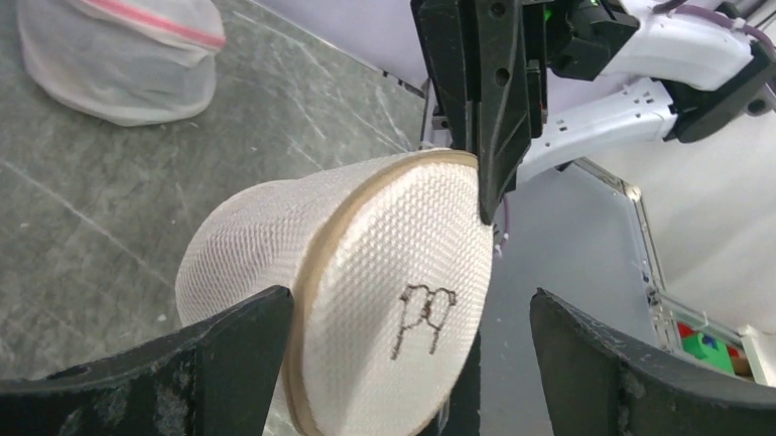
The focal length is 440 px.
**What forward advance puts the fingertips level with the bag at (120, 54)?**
26.8 centimeters

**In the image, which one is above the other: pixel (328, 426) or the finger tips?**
The finger tips

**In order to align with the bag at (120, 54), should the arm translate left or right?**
Left

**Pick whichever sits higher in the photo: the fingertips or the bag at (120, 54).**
The bag at (120, 54)

